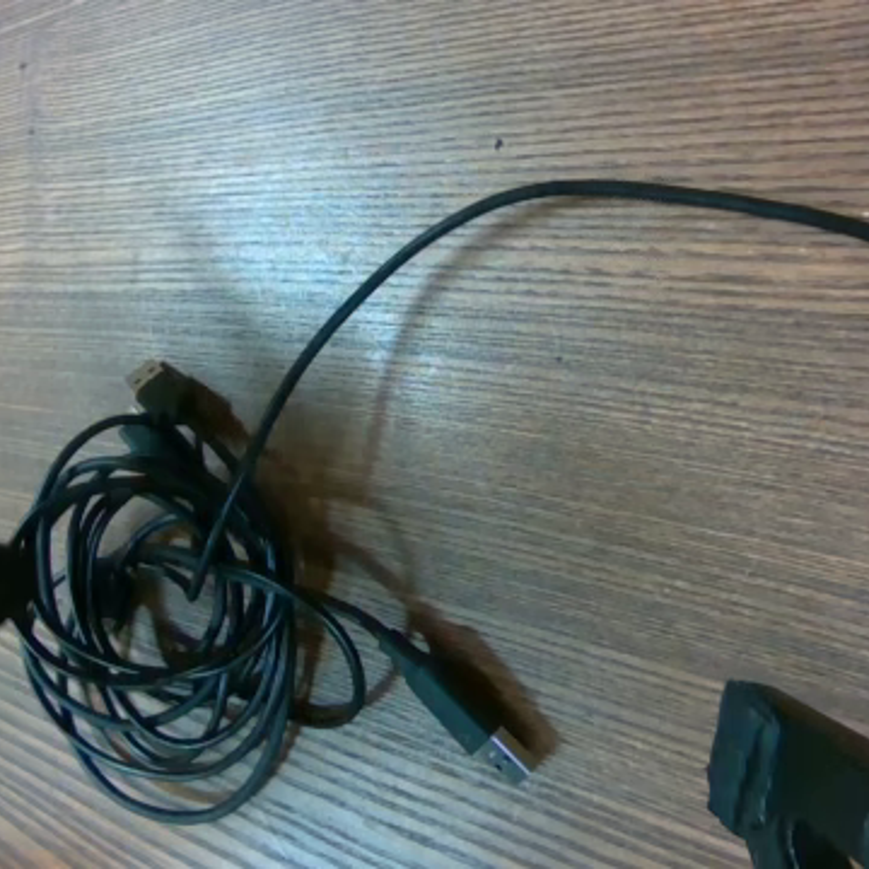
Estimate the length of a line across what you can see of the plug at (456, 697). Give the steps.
Real span ≈ 4.7 cm
Edge pixels: (398, 632), (527, 776)
Span in pixels = √((527 − 398)² + (776 − 632)²) = 193 px
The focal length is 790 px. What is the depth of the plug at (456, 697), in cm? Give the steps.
Depth = focal length × real span / span in pixels = 790 × 4.7 / 193 = 19.2 cm
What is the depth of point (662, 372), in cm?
17.9
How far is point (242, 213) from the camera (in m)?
0.245
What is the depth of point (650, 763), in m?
0.181
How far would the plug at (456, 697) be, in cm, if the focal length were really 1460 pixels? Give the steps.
Depth = focal length × real span / span in pixels = 1460 × 4.7 / 193 = 35.6 cm
